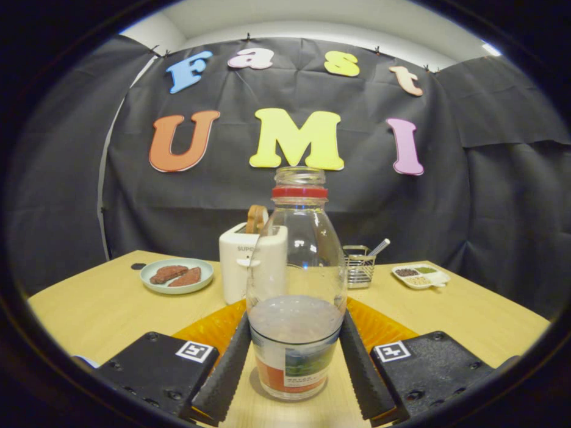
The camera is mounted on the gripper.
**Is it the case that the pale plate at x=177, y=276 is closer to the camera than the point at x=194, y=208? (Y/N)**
Y.

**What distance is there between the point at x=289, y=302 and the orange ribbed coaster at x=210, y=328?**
5.0 cm.

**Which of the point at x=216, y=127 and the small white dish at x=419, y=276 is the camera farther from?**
The point at x=216, y=127.

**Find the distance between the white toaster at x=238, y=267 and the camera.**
32.6 cm.

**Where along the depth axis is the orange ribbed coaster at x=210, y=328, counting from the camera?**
9.1 cm.

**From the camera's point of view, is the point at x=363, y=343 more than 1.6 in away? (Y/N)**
Y.

